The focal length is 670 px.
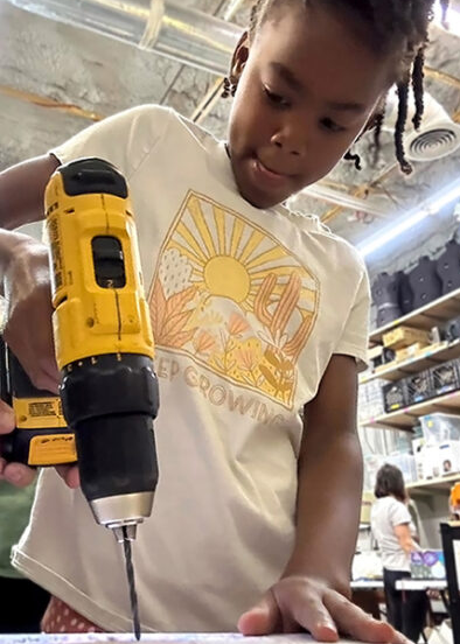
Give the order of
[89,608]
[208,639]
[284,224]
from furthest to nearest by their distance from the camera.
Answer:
[284,224] → [89,608] → [208,639]

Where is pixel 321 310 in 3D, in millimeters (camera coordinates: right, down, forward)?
(128, -15, 944)

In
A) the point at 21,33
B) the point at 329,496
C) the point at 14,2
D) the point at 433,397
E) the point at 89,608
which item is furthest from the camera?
the point at 433,397

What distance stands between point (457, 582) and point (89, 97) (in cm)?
300

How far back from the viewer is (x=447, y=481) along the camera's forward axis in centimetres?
422

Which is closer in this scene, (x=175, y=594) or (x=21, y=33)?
(x=175, y=594)

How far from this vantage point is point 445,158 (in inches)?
174

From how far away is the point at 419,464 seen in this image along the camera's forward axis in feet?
14.8

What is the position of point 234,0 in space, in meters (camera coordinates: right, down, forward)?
(0.02, -1.36, 2.87)

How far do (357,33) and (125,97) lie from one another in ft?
10.3

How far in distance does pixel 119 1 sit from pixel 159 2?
0.51 ft

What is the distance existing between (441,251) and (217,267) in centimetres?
428

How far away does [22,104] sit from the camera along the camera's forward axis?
379 cm

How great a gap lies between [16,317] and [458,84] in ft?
12.1

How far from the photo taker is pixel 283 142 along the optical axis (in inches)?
34.0

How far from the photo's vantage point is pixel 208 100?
3.62 meters

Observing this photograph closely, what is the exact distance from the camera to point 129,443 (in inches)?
19.5

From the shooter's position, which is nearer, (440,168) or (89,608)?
(89,608)

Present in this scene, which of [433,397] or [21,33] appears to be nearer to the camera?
[21,33]

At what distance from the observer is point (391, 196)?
4.69 m

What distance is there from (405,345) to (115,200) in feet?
14.7

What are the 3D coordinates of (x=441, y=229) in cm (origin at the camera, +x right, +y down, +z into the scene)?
(161, -71, 516)

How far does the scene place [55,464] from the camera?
67 centimetres
